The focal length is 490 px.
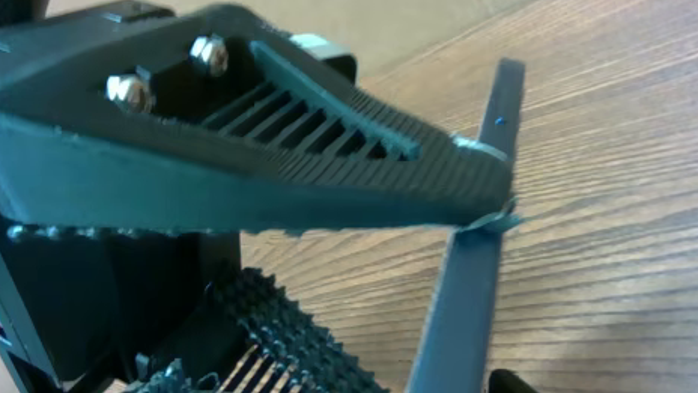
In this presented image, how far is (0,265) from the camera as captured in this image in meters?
0.085

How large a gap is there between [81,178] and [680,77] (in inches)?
13.27

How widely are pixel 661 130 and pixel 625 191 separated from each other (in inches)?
1.77

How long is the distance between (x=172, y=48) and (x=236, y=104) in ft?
0.049

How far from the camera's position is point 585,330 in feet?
0.774

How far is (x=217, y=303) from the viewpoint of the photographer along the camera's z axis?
148 millimetres

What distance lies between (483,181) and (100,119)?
0.188 ft

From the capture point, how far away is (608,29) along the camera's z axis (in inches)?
14.53

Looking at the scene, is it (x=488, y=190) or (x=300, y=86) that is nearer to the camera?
(x=488, y=190)

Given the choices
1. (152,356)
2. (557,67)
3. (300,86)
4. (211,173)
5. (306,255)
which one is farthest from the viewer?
(306,255)

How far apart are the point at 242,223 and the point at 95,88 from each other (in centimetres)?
3.1

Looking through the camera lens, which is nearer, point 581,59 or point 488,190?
point 488,190

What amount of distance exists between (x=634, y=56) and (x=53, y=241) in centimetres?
36.3

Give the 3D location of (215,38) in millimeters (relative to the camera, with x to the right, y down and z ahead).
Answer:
(-26, -31, 95)

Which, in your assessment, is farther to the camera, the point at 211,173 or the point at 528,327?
the point at 528,327

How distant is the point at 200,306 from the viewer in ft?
0.484

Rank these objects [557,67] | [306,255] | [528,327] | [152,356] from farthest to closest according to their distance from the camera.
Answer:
[306,255]
[557,67]
[528,327]
[152,356]

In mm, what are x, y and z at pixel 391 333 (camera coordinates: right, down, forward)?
(28, 90, 316)

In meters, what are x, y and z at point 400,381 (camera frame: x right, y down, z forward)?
(0.031, 0.110, 0.287)

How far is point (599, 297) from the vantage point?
0.794 feet

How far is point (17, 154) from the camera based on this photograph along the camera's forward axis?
0.226 ft

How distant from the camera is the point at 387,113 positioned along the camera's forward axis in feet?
0.291

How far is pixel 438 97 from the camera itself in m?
0.466
